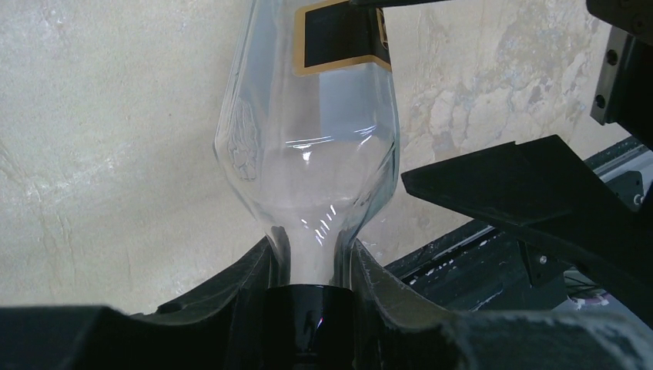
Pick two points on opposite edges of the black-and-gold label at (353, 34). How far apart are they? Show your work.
True span: about 3.5 cm
Edges: (295, 38), (386, 33)
Span in the image = sqrt((386 - 295)^2 + (38 - 33)^2) = 91 px
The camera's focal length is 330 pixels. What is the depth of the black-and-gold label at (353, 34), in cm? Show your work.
Depth = focal length * true span / span in the image = 330 * 3.5 / 91 = 12.7 cm
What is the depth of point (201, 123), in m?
0.24
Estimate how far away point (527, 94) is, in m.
0.34
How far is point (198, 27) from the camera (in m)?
0.23
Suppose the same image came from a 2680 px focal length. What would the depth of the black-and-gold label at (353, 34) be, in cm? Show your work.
Depth = focal length * true span / span in the image = 2680 * 3.5 / 91 = 103.1 cm
